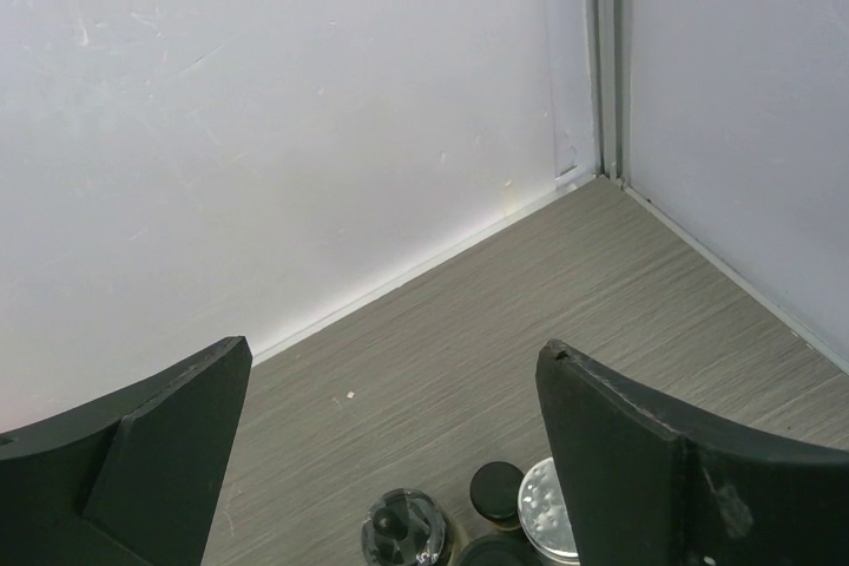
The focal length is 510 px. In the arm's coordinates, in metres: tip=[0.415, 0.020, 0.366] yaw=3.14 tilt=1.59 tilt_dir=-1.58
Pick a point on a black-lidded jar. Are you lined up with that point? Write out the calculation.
Black-lidded jar: at (497, 482)
Spot straight below the gripper: below the image
Error right in the image ≈ -0.013 m
Error up in the image ≈ 0.047 m
Image right, in the arm's axes = (cos(yaw), sin(yaw)) = (cos(3.14), sin(3.14)) = (-1.000, 0.002)
Image up, in the arm's axes = (-sin(yaw), cos(yaw)) = (-0.002, -1.000)
Move = error right · image right + error up · image up = -0.013 · (-1.000, 0.002) + 0.047 · (-0.002, -1.000) = (0.013, -0.047) m
New position = tip + move = (0.415, 0.020) + (0.013, -0.047) = (0.428, -0.027) m
Length of the move = √(0.013² + (-0.047)²) = 0.049 m
Lined up (within 0.02 m)? 0.049 ≥ 0.02, so no
